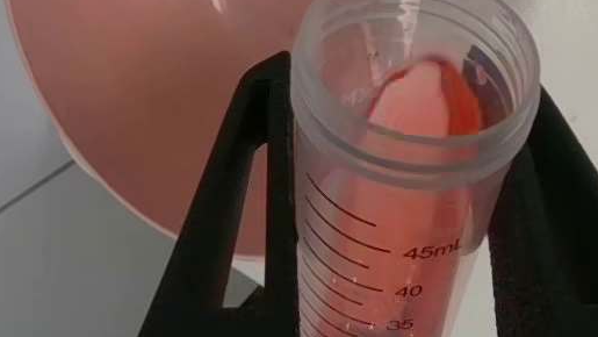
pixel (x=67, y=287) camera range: 21.0 inches
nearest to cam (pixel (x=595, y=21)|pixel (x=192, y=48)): pixel (x=595, y=21)
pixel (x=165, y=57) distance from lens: 11.9 inches
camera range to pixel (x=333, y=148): 3.8 inches
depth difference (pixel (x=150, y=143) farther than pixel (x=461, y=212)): 7.7 inches
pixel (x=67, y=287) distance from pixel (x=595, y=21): 16.3 inches
